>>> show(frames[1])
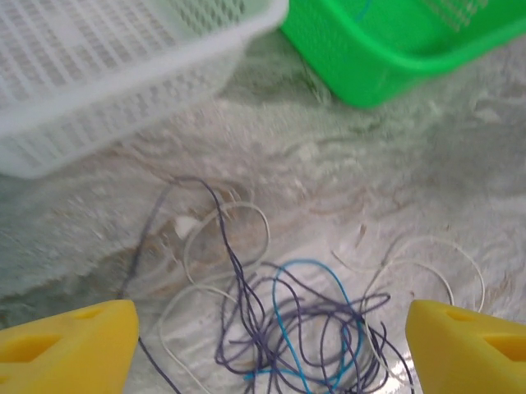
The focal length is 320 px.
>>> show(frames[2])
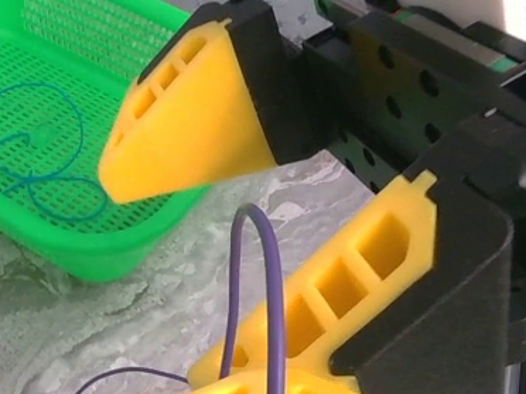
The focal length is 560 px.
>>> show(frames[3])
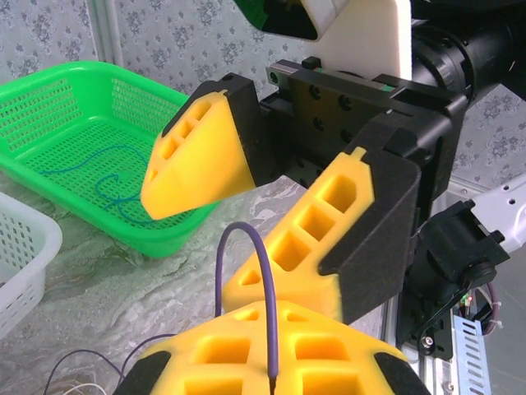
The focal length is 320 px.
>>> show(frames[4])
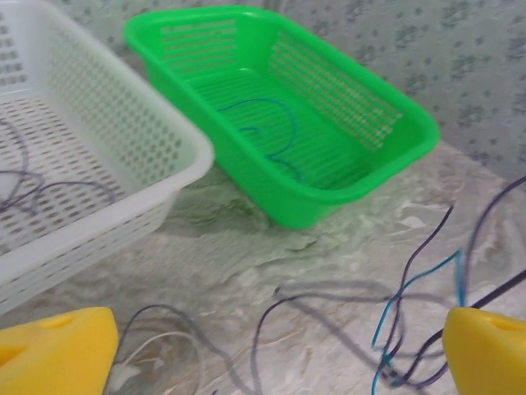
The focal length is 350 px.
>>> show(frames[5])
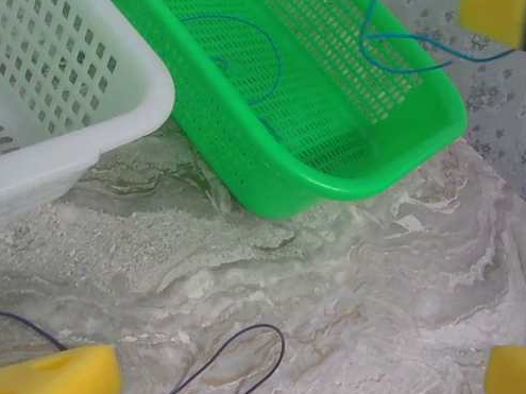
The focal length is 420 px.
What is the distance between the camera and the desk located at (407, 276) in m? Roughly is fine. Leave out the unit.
0.37

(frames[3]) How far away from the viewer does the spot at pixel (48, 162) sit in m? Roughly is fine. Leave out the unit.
0.50

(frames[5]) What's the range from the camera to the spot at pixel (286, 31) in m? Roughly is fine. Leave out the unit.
0.48

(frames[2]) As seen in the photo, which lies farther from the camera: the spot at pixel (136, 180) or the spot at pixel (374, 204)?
spot at pixel (136, 180)

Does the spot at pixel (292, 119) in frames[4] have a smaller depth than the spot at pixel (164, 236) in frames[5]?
No.

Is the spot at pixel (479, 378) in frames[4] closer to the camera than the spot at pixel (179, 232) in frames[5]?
Yes.

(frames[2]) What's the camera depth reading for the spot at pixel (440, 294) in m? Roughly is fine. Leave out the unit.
0.09

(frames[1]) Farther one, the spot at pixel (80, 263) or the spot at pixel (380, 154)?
spot at pixel (380, 154)

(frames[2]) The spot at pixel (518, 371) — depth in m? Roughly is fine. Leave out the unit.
0.43

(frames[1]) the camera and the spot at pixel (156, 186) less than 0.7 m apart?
Yes.

